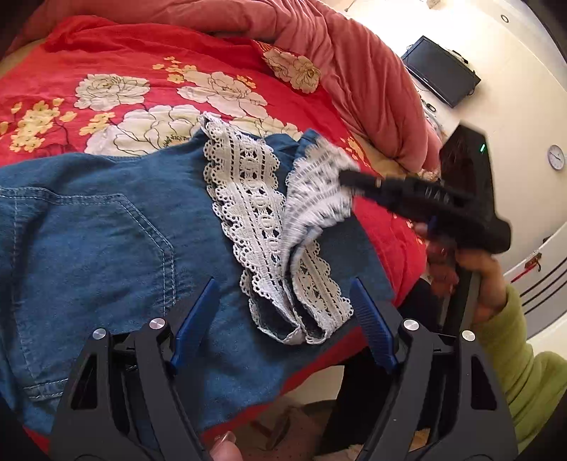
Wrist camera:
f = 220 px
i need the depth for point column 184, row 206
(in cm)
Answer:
Approximately 13 cm.
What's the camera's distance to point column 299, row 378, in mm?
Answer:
128 mm from the camera.
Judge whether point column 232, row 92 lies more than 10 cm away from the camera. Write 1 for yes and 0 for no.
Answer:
1
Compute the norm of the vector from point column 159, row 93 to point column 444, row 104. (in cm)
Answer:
228 cm
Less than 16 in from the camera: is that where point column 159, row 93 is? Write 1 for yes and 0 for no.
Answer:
1
